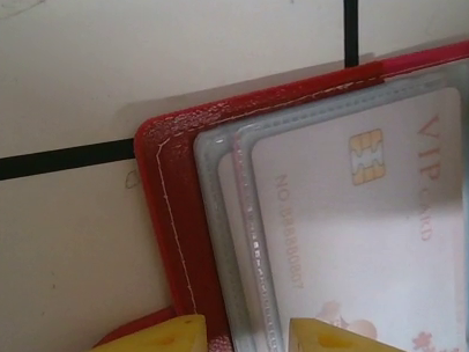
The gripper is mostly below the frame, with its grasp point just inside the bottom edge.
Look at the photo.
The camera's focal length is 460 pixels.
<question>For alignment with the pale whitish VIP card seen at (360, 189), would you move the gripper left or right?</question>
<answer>I'm going with right.</answer>
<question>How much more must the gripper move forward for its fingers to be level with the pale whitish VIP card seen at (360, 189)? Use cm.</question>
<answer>Around 2 cm forward.</answer>
